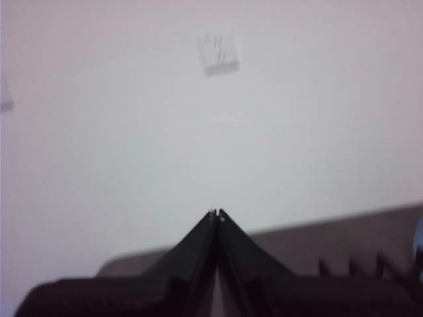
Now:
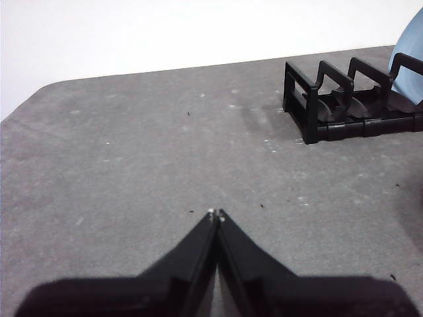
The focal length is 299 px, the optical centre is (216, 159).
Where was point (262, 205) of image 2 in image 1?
out of view
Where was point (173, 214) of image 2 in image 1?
out of view
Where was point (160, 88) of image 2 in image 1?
hidden
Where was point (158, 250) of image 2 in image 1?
out of view
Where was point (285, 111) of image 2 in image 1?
hidden
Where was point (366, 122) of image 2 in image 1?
out of view
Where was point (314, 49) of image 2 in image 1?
[337, 215]
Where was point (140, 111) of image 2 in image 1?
hidden
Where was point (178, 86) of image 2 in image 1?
hidden
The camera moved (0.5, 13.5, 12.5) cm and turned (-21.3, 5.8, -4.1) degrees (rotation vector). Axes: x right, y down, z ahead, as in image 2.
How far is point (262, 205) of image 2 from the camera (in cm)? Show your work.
Same point in image 1: out of view, so can't triangulate
Depth by eye ≈ 30.9 cm
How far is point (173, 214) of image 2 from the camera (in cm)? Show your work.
Same point in image 1: out of view, so can't triangulate
Depth by eye ≈ 30.7 cm
